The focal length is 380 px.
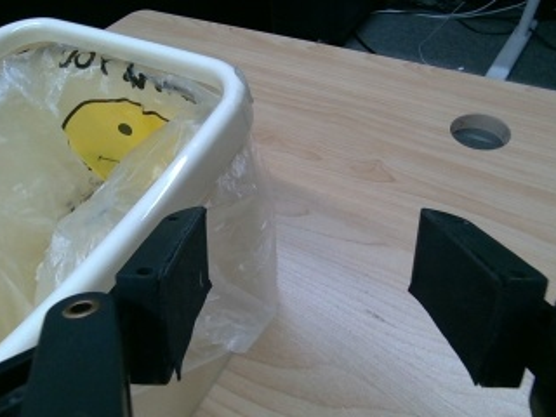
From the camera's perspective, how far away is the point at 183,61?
0.17 m

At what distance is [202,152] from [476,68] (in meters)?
1.61

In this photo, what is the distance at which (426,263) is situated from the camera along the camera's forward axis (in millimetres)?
95

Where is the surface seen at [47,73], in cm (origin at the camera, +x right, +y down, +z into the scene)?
(-12.9, -7.6, 21.1)

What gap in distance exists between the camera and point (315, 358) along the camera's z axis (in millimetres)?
234

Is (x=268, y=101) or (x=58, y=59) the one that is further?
(x=268, y=101)

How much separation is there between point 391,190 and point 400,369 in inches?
5.56

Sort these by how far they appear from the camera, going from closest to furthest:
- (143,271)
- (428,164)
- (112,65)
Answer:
(143,271) < (112,65) < (428,164)

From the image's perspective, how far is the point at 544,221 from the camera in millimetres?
273

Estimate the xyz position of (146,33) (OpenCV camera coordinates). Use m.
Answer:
(-0.192, -0.256, 0.550)

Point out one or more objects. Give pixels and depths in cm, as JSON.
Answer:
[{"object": "plastic liner", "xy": [42, 174], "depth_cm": 22.7}]

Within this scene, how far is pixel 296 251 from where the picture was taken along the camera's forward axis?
0.934 feet

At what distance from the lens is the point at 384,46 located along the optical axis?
5.321ft

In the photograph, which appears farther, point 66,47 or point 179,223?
point 66,47

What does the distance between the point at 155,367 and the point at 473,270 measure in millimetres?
65

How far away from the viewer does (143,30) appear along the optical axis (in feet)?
1.84

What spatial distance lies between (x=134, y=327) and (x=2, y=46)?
214mm

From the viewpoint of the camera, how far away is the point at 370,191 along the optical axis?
31.1cm
